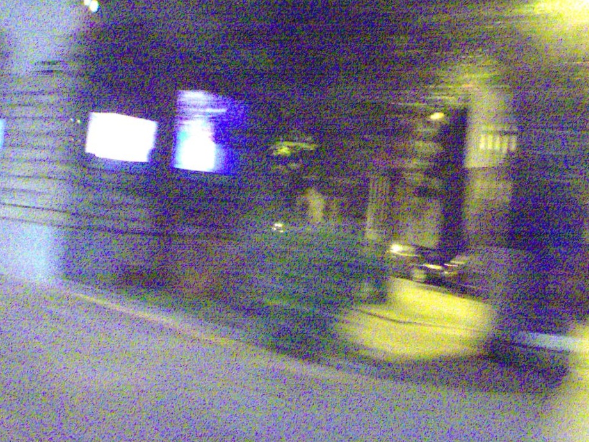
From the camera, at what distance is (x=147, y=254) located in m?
9.28

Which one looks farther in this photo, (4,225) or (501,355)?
(4,225)

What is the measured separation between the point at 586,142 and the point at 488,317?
8.37ft

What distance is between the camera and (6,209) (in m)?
9.18

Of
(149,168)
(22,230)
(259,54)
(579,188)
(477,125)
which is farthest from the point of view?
(477,125)

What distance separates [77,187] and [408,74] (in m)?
4.60

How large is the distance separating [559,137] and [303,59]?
3487mm

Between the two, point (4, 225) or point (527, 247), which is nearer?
point (527, 247)

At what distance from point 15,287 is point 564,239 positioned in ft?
23.4

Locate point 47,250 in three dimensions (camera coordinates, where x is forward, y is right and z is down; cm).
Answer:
(853, -330, 37)

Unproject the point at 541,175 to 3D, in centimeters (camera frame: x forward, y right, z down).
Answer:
(813, 321, -58)

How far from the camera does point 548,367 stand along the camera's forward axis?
802 cm

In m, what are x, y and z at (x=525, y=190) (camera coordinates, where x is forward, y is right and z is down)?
(8.18, 3.03, -0.38)

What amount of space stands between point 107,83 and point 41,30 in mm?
1136

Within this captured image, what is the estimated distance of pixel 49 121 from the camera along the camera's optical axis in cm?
878

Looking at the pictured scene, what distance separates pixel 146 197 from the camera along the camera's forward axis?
935 centimetres

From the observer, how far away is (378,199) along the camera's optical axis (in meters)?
14.5

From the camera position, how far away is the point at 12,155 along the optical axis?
30.1 ft

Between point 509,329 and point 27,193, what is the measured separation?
684cm

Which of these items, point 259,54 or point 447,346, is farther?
point 447,346

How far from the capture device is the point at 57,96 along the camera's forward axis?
8733mm

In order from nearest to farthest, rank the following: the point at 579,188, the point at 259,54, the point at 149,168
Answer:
1. the point at 259,54
2. the point at 579,188
3. the point at 149,168

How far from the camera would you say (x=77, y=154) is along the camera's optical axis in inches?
339
